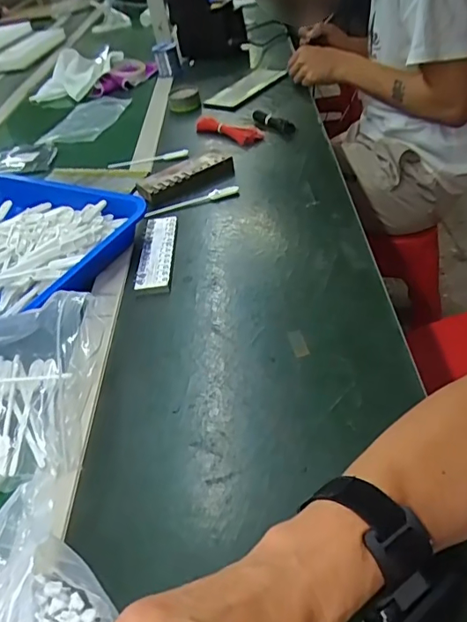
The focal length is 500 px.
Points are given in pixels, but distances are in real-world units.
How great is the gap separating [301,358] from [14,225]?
407mm

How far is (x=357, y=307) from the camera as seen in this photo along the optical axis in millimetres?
509

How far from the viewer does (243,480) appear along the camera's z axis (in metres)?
0.386

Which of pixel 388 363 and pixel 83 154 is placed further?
pixel 83 154

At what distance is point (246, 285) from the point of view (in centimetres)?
55.9

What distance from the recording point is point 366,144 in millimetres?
978

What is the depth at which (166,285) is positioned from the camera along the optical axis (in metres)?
0.563

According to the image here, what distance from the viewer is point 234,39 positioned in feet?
3.323

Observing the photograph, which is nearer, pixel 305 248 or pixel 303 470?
pixel 303 470

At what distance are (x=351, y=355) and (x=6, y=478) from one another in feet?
1.033

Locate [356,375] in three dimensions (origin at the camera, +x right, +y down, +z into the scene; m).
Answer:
(0.109, 0.058, 0.444)

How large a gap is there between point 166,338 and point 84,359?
0.084m

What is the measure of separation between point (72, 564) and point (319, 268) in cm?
37.8

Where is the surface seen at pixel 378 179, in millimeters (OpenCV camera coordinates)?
(282, -256, 971)

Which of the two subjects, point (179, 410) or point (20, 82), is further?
point (20, 82)

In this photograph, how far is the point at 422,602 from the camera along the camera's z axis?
0.272m

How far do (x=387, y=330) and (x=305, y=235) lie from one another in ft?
0.580

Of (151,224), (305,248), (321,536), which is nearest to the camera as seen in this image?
(321,536)

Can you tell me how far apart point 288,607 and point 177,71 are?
1049 mm

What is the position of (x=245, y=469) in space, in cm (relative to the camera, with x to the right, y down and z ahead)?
(0.9, 12.4, 39.3)

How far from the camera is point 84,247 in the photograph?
58.4cm

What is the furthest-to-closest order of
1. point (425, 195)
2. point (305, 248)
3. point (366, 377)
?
point (425, 195)
point (305, 248)
point (366, 377)

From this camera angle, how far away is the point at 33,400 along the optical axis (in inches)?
18.14
